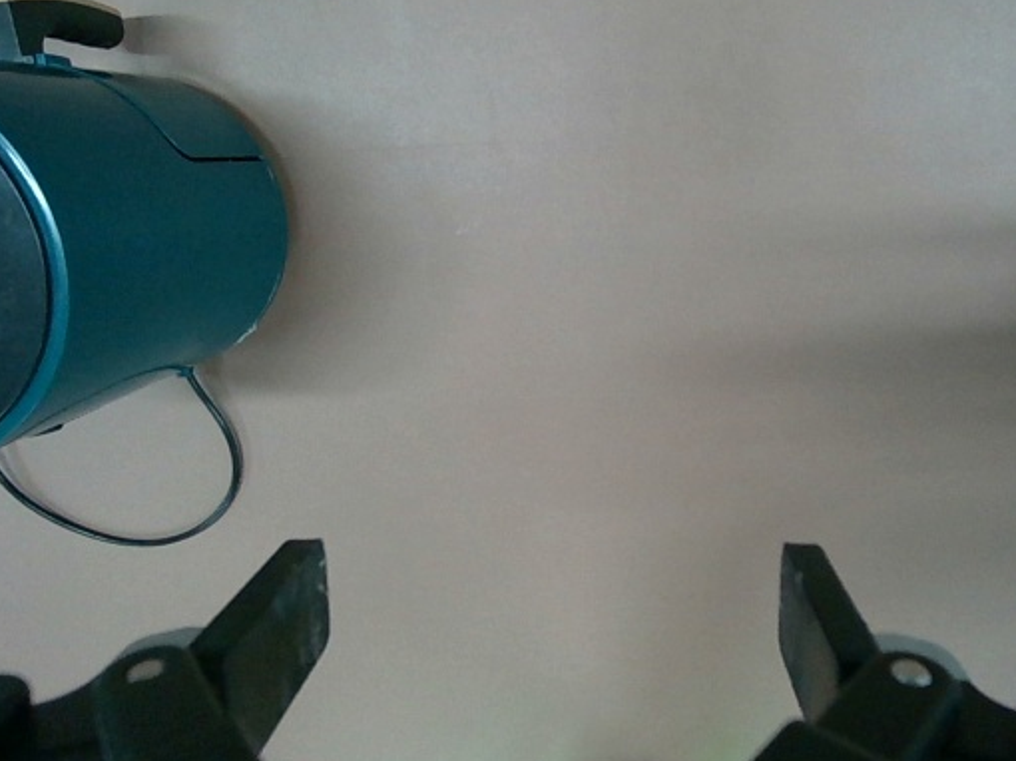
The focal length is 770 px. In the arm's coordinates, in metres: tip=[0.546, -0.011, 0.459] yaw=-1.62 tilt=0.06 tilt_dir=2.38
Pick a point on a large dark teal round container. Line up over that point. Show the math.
Large dark teal round container: pixel (124, 212)
Going straight down, the gripper lands at: (611, 303)
Error right in the image ≈ -0.254 m
Error up in the image ≈ 0.082 m
Image right, in the arm's axes = (cos(yaw), sin(yaw)) = (cos(-1.62), sin(-1.62)) = (-0.049, -0.999)
Image up, in the arm's axes = (-sin(yaw), cos(yaw)) = (0.999, -0.049)
Move = error right × image right + error up × image up = -0.254 × (-0.049, -0.999) + 0.082 × (0.999, -0.049) = (0.094, 0.250) m
Target = tip + move = (0.546, -0.011) + (0.094, 0.250) = (0.640, 0.239) m
Distance to move = √(0.094² + 0.250²) = 0.267 m
Lined up before moving (within 0.02 m)? 0.267 ≥ 0.02, so no
